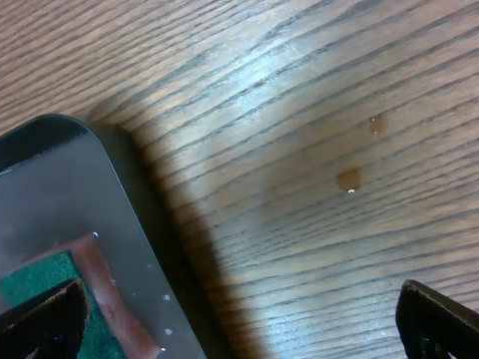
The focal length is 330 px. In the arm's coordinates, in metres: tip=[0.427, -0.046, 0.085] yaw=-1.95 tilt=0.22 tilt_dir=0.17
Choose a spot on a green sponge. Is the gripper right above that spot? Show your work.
Green sponge: pixel (42, 274)
Where the gripper would land: (260, 202)
Offset right in the picture ≈ -0.142 m
Offset up in the picture ≈ -0.055 m
Picture right, in the arm's axes = (cos(yaw), sin(yaw)) = (cos(-1.95), sin(-1.95)) = (-0.370, -0.929)
Picture up, in the arm's axes = (-sin(yaw), cos(yaw)) = (0.929, -0.370)
Move = offset right × picture right + offset up × picture up = -0.142 × (-0.370, -0.929) + (-0.055) × (0.929, -0.370) = (0.001, 0.152) m
New position = tip + move = (0.427, -0.046) + (0.001, 0.152) = (0.428, 0.106) m
Length of the move = √(0.001² + 0.152²) = 0.152 m
Lined up (within 0.02 m)? 0.152 ≥ 0.02, so no
